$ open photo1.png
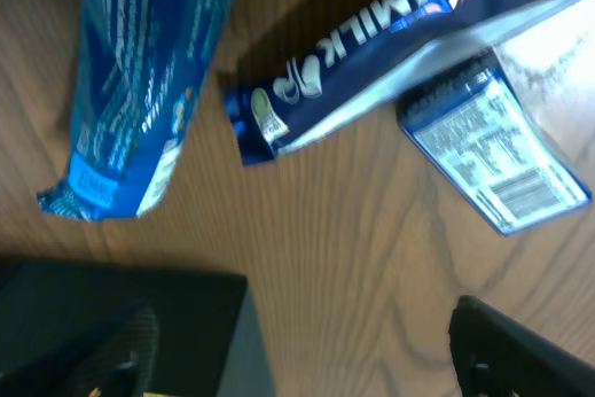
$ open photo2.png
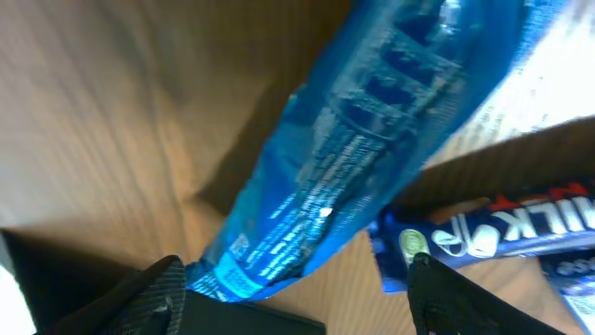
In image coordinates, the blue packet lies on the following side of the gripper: right.
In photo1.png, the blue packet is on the left.
